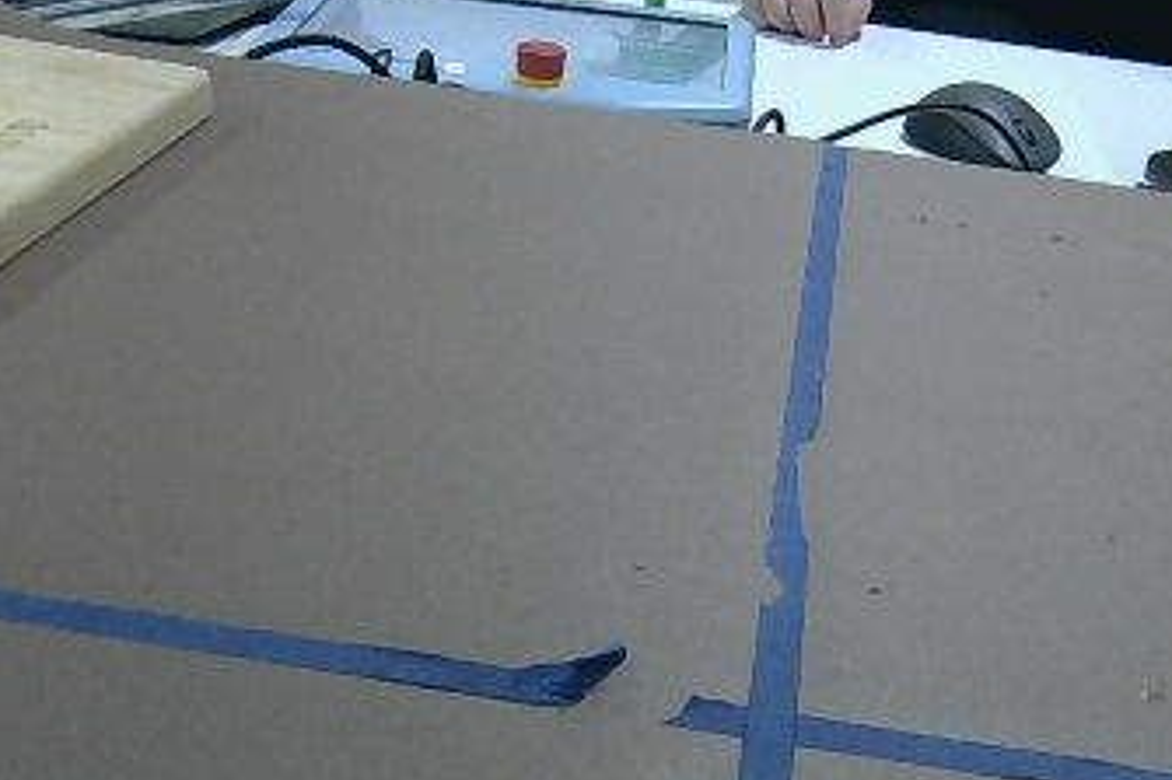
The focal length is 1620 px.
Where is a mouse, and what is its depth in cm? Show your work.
Location: (963, 120)
Endpoints: (912, 114), (1054, 133)
Apparent size = sqrt((1054 - 912)**2 + (133 - 114)**2) = 143 px
True size ~ 8.9 cm
Distance from the camera = focal length * true size / apparent size = 1620 * 8.9 / 143 = 100.8 cm
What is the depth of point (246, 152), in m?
0.572
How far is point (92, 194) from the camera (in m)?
0.510
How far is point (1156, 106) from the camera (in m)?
1.176
